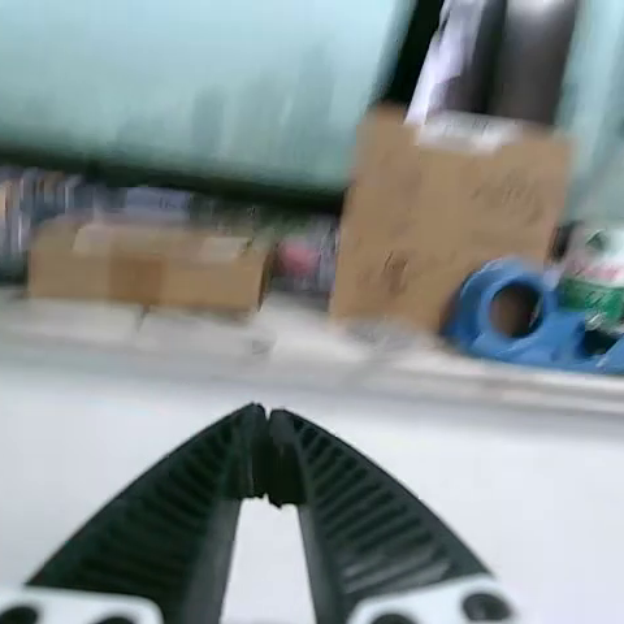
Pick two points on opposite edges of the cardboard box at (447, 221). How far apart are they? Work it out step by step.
True size: about 19.5 cm
Endpoints: (345, 207), (552, 237)
Apparent size = sqrt((552 - 345)^2 + (237 - 207)^2) = 209 px
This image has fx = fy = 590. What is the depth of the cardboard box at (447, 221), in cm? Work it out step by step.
Distance = focal length * true size / apparent size = 590 * 19.5 / 209 = 55.0 cm
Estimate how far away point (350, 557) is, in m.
0.087
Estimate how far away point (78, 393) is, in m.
0.529
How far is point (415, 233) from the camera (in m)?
0.540
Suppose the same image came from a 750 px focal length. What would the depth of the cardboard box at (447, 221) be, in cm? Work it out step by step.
Distance = focal length * true size / apparent size = 750 * 19.5 / 209 = 70.0 cm
